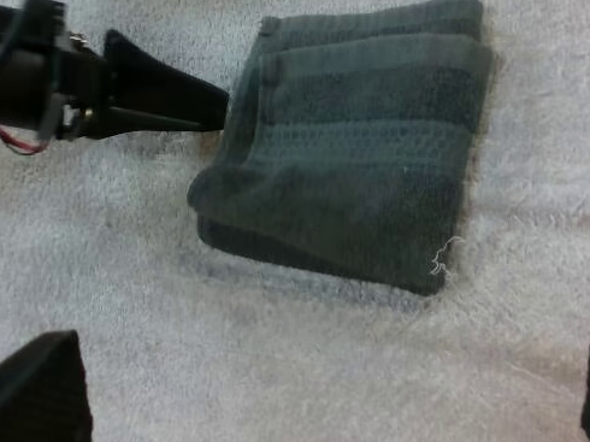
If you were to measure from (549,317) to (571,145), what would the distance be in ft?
0.29

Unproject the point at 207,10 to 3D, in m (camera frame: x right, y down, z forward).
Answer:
(-0.059, -0.143, 0.498)

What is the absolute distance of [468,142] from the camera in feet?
1.27

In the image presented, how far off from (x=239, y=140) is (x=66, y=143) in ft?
0.47

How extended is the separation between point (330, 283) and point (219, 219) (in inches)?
2.96

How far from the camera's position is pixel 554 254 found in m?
0.36

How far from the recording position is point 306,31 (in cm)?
45.8

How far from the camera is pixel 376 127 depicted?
40.6 centimetres

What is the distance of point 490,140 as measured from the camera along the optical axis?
389 millimetres

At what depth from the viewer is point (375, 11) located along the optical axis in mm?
441

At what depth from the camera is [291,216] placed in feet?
1.33

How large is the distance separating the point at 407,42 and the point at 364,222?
0.11 m

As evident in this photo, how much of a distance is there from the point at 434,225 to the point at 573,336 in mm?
84

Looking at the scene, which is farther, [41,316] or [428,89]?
[41,316]

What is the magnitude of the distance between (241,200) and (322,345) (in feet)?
0.31

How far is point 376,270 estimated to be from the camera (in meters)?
0.39

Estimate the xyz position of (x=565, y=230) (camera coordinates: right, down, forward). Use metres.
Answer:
(0.132, 0.005, 0.360)

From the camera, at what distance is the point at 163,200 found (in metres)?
0.47

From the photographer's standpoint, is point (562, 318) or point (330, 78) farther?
point (330, 78)

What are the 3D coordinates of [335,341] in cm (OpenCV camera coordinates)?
(2.2, 6.5, 39.5)
